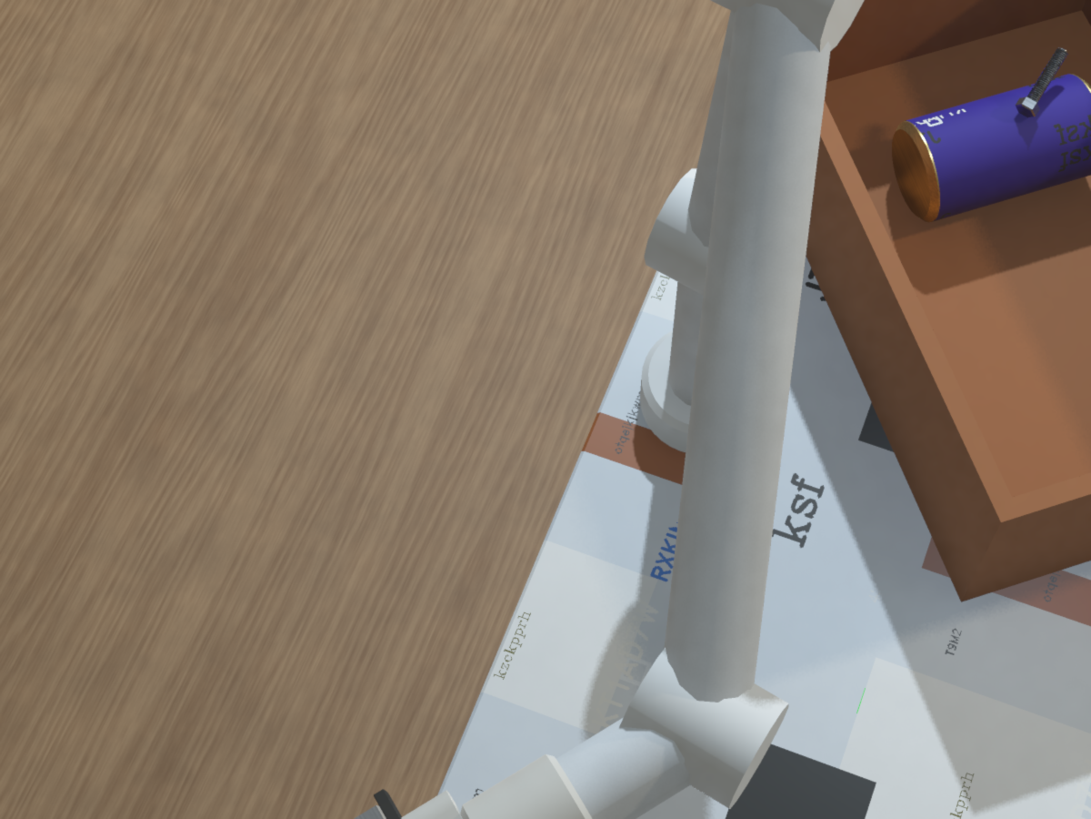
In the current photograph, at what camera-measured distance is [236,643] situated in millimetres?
1941

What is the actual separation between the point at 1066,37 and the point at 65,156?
1.233 m

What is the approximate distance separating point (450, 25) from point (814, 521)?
1.226 meters

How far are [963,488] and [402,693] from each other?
0.927m

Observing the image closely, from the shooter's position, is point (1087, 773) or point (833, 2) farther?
point (1087, 773)

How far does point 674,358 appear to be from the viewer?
45.50 inches

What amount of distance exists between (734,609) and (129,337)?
129.3cm

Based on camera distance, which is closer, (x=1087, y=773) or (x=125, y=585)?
(x=1087, y=773)

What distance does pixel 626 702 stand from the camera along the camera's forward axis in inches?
44.81

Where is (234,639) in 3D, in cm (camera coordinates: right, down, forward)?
(-30.6, 22.6, 194.3)

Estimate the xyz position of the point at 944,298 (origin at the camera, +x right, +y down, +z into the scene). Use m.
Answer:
(0.252, -0.070, 1.250)

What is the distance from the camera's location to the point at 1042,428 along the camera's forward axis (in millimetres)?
1209

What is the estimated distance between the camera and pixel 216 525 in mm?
1997

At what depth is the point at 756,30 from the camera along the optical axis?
880mm

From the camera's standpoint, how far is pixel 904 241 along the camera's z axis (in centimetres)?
126.9

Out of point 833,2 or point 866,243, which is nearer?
point 833,2

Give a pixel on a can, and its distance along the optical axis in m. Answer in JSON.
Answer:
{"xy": [993, 149], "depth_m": 1.226}

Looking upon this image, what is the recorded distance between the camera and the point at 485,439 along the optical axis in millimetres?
2036
